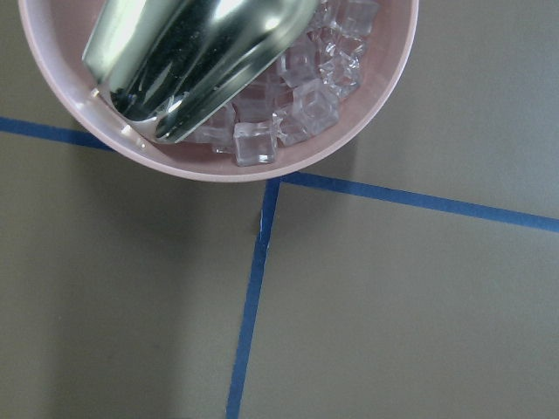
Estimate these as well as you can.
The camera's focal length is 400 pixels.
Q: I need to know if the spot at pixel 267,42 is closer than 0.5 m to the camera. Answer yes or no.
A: Yes.
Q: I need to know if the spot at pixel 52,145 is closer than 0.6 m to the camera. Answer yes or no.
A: Yes.
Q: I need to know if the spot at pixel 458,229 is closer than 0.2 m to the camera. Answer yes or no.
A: No.
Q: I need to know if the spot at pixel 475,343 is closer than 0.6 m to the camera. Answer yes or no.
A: Yes.
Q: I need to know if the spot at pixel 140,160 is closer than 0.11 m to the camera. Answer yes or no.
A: No.
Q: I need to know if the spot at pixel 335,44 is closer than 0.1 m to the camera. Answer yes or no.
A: No.
